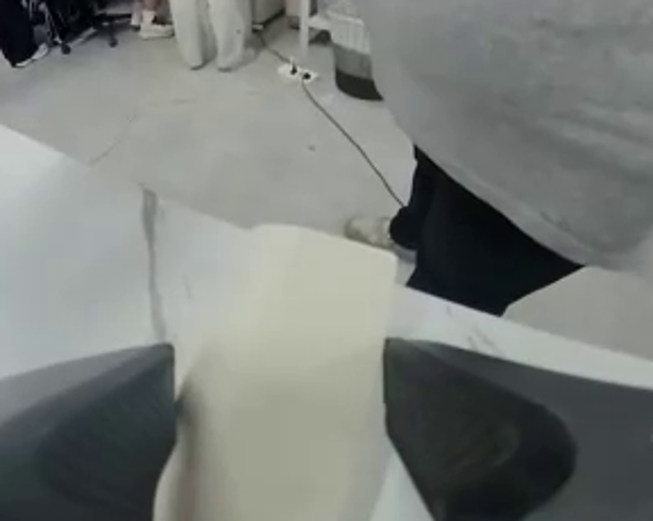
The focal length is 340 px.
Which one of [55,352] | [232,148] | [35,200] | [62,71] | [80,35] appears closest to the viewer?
[55,352]

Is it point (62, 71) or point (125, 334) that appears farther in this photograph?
point (62, 71)

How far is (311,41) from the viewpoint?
190.4 cm

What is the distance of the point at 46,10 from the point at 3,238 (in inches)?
111.00

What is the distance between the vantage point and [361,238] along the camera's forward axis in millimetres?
1083

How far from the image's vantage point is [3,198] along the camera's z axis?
17.0cm

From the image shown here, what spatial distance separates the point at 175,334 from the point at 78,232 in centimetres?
8.9

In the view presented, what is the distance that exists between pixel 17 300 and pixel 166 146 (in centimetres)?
135.3

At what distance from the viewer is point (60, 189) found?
7.06 inches

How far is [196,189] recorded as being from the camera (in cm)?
118.3

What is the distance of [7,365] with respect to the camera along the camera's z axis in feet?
0.43

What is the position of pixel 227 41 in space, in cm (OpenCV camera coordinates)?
(-49.6, -112.8, 147.8)

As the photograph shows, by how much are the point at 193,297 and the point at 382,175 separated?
4.064 ft

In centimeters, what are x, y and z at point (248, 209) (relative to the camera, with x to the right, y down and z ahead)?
(-27.1, -17.4, 116.1)

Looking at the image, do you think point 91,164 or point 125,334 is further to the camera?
point 91,164

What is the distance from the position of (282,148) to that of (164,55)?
119.7 cm

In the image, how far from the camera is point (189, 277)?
0.17m

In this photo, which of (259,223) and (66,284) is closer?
(66,284)

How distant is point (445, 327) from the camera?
159 mm

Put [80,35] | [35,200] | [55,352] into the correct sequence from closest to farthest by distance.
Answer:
[55,352] → [35,200] → [80,35]

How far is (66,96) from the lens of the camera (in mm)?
1434

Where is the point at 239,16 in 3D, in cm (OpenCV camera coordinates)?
(-42.2, -123.4, 141.0)

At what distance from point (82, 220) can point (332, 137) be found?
135.2cm
